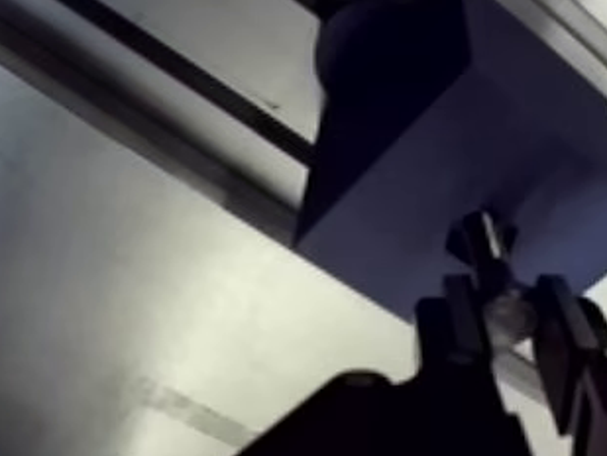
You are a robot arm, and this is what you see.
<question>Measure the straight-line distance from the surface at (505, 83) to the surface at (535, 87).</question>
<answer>1.8 centimetres</answer>
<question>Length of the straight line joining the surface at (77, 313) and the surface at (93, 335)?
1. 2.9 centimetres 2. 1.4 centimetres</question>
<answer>2. 1.4 centimetres</answer>
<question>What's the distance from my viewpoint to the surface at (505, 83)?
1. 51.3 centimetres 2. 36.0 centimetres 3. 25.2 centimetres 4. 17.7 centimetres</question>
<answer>4. 17.7 centimetres</answer>
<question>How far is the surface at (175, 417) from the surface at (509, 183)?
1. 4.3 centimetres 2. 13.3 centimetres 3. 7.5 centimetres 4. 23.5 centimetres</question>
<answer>4. 23.5 centimetres</answer>
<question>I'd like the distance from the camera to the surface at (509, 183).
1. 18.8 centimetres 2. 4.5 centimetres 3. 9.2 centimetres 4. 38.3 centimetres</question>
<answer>1. 18.8 centimetres</answer>
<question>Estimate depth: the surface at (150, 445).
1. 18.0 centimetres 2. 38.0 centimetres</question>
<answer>2. 38.0 centimetres</answer>
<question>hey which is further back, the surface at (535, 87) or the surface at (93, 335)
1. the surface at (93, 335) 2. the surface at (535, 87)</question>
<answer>1. the surface at (93, 335)</answer>
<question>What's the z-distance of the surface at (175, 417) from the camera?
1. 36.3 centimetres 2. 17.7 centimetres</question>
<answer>1. 36.3 centimetres</answer>
